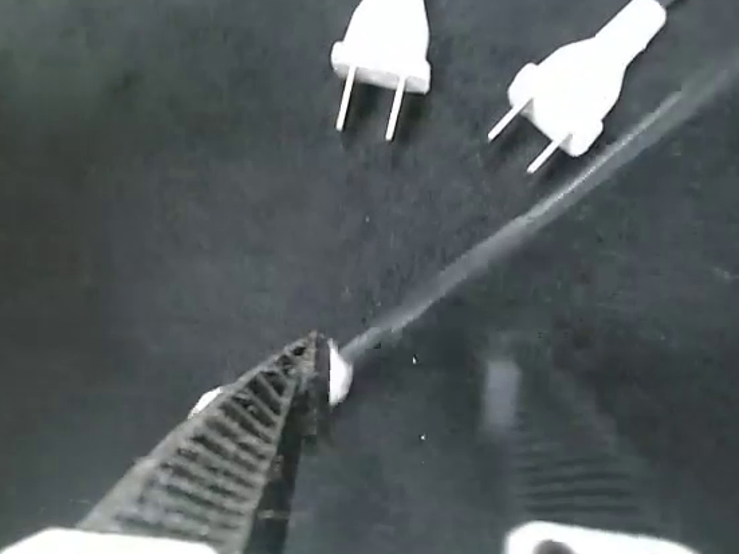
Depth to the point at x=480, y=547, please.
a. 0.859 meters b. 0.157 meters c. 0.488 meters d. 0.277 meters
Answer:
b. 0.157 meters
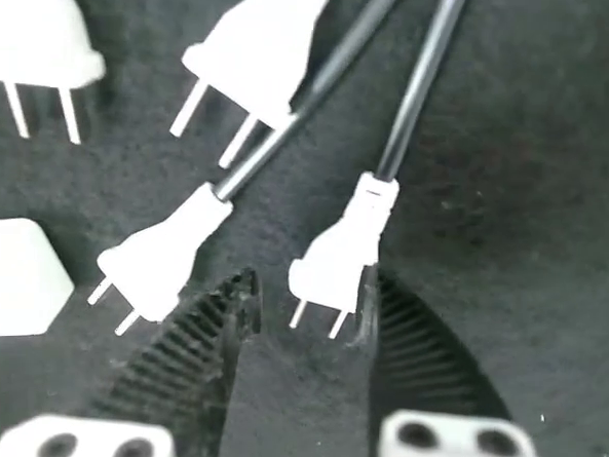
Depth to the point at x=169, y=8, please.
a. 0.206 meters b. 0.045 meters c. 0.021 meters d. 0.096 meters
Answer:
d. 0.096 meters
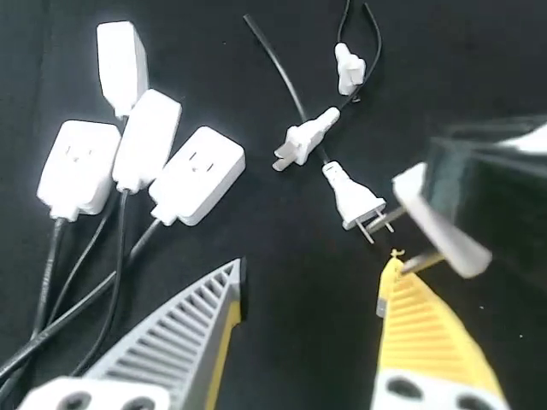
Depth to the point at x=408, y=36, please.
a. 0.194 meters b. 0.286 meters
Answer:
b. 0.286 meters
